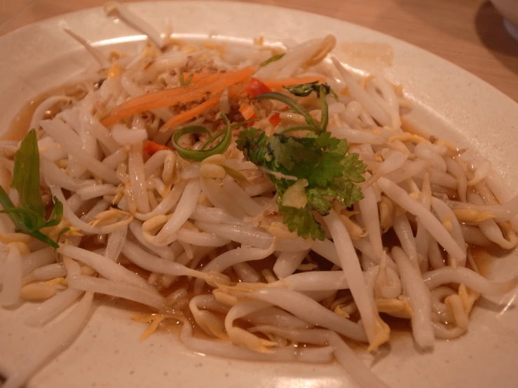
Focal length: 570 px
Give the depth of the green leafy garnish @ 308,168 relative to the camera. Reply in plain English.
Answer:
The range from the camera to the green leafy garnish @ 308,168 is 188 mm.
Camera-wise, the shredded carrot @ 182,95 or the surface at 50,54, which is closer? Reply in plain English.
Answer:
Depth-wise, of the shredded carrot @ 182,95 and the surface at 50,54, the nearer is the shredded carrot @ 182,95.
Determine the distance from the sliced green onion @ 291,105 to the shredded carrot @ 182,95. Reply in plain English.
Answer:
The segment joining the sliced green onion @ 291,105 and the shredded carrot @ 182,95 has a length of 43 mm.
